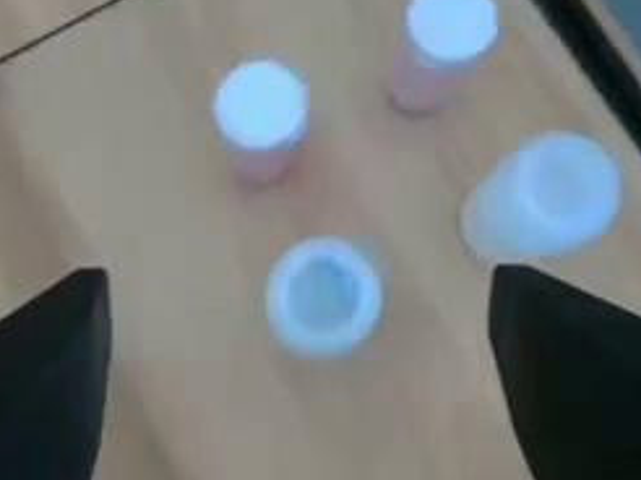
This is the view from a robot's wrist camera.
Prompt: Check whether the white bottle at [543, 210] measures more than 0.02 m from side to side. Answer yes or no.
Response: Yes

